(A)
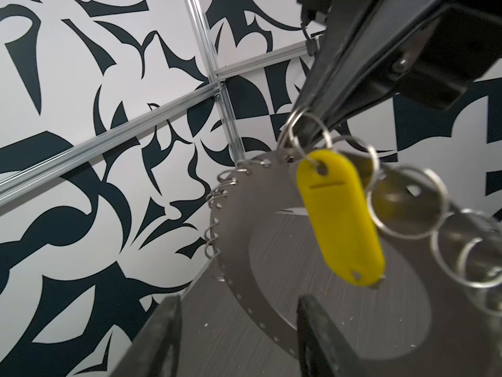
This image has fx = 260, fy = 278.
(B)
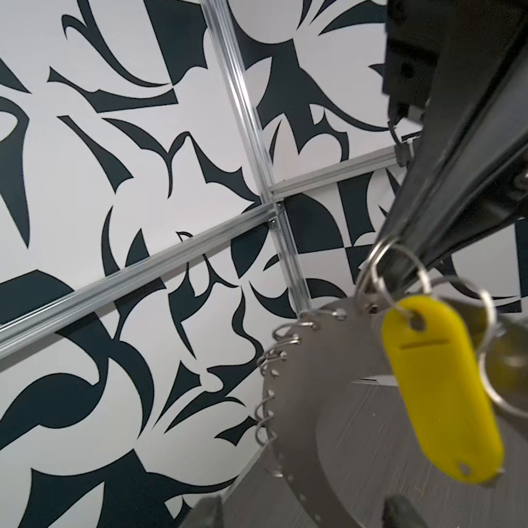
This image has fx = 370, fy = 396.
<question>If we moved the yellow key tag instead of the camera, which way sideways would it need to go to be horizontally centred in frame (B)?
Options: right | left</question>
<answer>left</answer>
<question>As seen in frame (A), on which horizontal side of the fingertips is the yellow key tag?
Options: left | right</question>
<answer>right</answer>
